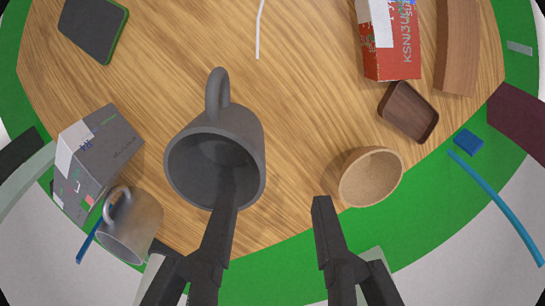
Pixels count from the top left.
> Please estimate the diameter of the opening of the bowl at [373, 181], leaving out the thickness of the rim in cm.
7.7
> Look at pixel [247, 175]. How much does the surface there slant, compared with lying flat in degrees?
87
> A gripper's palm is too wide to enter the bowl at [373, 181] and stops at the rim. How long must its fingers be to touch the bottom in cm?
4.1
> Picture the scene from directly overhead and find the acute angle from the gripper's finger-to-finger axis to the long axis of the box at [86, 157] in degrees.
35
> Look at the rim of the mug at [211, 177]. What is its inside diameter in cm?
7.7
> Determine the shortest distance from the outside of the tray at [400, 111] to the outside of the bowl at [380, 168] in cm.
2.9
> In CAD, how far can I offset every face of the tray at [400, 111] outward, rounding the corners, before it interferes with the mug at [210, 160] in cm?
13.1
